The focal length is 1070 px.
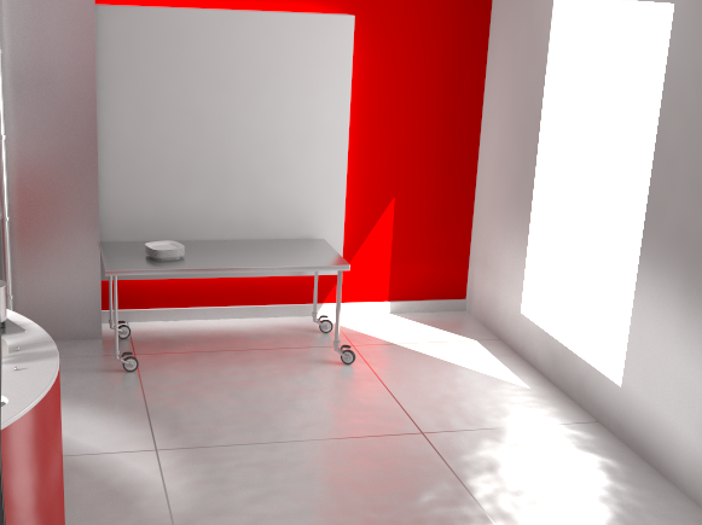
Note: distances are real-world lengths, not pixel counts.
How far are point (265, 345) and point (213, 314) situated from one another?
0.68m

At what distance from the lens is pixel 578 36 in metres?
6.98

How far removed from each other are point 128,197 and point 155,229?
0.29 meters

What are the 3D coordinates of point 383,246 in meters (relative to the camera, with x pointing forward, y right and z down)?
(8.08, 0.24, -0.12)

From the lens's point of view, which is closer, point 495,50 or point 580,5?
point 580,5

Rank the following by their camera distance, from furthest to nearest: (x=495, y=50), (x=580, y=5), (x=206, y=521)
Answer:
(x=495, y=50) → (x=580, y=5) → (x=206, y=521)

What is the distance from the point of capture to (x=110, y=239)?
7.22 m

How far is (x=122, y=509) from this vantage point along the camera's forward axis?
501cm

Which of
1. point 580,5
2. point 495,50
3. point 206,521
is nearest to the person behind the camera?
point 206,521

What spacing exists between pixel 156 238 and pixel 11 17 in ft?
5.49

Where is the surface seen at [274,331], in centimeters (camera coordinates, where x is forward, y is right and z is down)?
(767, -55, 50)

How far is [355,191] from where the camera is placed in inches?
311

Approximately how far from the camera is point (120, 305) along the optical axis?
302 inches

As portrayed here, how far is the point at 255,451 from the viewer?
5703 millimetres

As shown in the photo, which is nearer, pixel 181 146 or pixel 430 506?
pixel 430 506

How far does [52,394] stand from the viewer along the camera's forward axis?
4220 millimetres

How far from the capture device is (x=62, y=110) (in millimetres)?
6857

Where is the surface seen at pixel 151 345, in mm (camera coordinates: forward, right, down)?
(7236, -1353, 566)

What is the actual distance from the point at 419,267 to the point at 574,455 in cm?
264

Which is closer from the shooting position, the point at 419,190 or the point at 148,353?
the point at 148,353

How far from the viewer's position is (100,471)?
17.7 ft

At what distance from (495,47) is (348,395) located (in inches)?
112

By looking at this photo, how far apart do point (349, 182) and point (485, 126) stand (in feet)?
3.56
